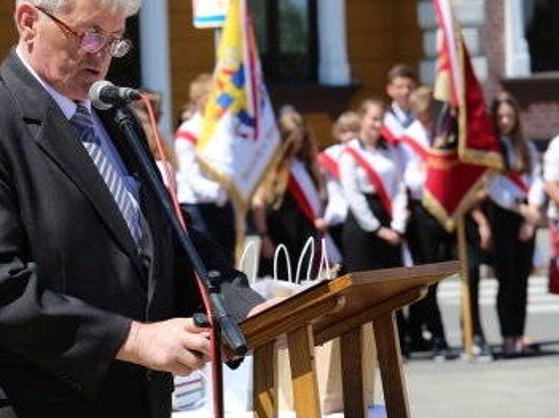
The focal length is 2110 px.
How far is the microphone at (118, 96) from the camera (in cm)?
458.2
